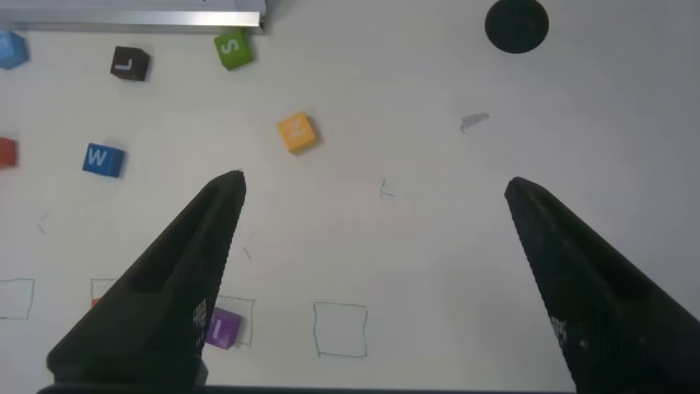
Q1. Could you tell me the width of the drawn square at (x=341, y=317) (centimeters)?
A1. 4.7 centimeters

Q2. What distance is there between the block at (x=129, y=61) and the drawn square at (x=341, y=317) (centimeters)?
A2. 33.4 centimeters

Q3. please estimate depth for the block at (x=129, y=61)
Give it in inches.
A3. 14.2 inches

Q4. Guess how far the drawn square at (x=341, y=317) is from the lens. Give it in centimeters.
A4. 33.2 centimeters

